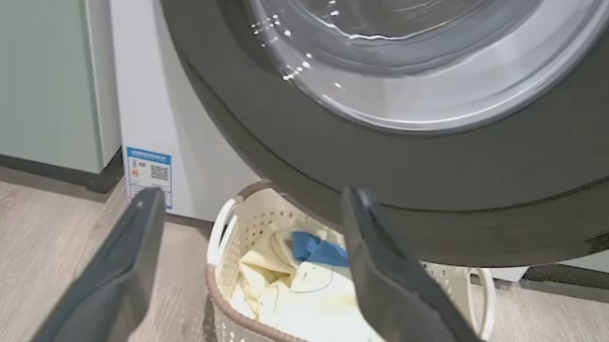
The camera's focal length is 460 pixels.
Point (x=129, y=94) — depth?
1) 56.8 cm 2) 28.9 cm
1
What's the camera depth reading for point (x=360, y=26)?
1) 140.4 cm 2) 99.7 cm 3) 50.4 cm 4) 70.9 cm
3
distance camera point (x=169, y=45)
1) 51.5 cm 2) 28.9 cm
1
